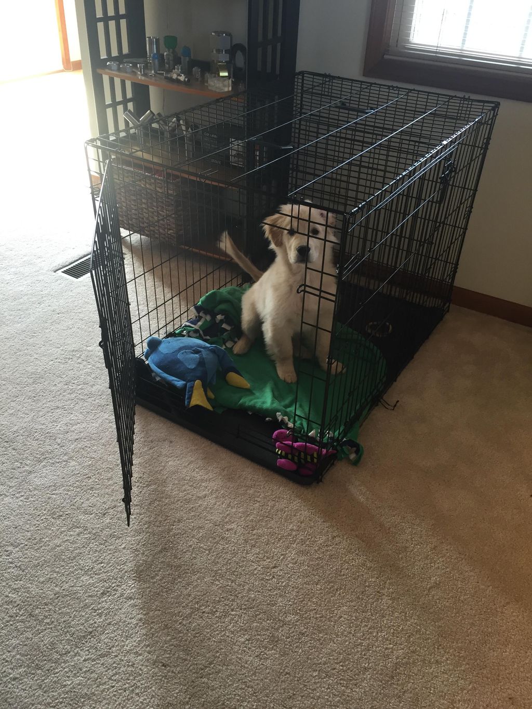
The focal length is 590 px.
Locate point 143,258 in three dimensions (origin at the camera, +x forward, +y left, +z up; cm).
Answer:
(293, 61, 47)

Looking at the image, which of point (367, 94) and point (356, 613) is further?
point (367, 94)

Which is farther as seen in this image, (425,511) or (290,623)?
(425,511)

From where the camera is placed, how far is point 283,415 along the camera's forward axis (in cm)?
202

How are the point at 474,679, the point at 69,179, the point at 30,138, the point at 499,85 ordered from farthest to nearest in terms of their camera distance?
1. the point at 30,138
2. the point at 69,179
3. the point at 499,85
4. the point at 474,679

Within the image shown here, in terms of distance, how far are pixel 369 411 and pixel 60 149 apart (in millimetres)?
3415

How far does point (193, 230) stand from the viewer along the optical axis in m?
2.94

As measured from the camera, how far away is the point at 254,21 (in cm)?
240

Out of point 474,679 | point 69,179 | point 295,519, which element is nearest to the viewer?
point 474,679

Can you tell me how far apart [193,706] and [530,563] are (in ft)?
3.23

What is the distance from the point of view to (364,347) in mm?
2150

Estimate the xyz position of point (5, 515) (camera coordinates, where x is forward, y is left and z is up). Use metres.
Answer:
(1.72, 0.76, -0.47)

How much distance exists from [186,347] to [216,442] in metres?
0.38

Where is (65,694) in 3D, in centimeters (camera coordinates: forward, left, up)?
(132, 45, -76)

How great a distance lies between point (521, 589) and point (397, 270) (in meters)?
1.07

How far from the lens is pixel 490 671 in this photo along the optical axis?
4.60 ft

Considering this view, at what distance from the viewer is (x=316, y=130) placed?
270cm

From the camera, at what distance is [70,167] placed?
13.4ft

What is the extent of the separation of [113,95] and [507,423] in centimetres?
256

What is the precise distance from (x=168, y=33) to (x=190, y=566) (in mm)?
2688

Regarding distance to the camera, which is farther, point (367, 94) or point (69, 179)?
point (69, 179)

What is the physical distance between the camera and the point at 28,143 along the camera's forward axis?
14.8 feet

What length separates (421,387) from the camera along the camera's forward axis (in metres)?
2.30
